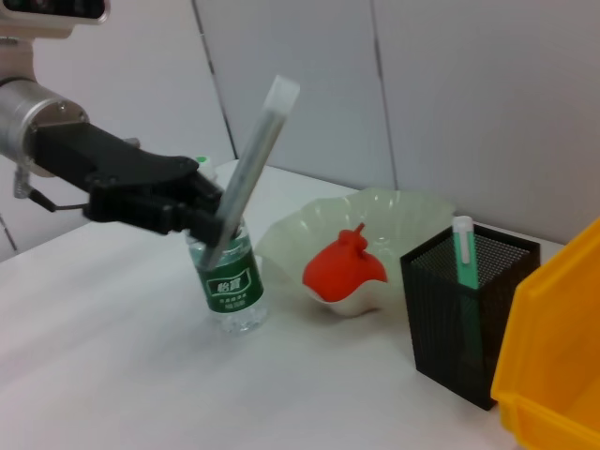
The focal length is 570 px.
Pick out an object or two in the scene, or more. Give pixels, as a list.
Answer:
- glue tube [251,164]

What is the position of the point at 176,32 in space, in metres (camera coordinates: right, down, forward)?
(-0.214, -0.320, 0.943)

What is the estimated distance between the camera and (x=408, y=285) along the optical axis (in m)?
0.43

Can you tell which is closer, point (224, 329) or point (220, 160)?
point (224, 329)

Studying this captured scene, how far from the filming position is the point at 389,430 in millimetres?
425

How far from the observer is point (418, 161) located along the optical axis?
0.72m

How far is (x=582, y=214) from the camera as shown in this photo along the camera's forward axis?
22.54 inches

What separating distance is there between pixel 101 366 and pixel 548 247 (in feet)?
1.55

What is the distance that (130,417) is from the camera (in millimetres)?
496

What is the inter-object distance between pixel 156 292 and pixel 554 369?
1.499 feet

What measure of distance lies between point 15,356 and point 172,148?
0.47m

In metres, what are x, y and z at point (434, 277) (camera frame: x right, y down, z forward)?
(0.090, 0.035, 0.399)

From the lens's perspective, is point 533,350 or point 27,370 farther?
point 27,370

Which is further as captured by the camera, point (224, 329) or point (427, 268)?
point (224, 329)

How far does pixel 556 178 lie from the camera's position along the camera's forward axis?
22.81 inches

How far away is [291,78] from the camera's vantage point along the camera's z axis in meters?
0.85

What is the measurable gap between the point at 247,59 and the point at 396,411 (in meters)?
0.64

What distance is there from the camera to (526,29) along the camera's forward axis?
1.768 feet
